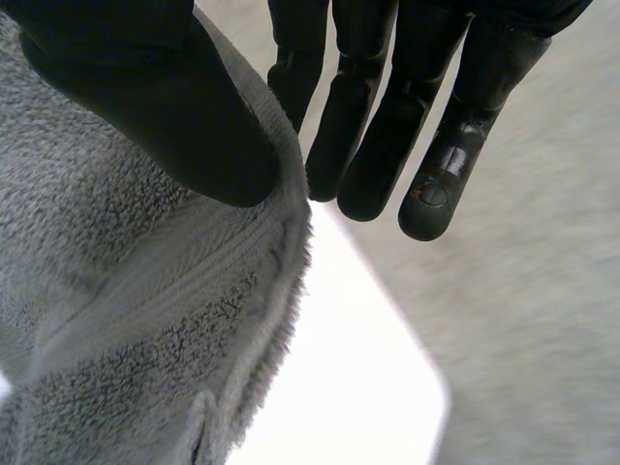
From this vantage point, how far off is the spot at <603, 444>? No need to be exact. about 62 cm
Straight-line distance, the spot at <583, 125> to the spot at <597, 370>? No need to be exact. about 38 cm
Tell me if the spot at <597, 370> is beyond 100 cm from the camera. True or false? false
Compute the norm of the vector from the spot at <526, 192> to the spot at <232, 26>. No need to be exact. about 66 cm
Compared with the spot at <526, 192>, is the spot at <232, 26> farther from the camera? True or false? true
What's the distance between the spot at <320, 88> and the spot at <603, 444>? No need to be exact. about 78 cm
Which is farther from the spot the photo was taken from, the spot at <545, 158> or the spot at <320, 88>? the spot at <320, 88>
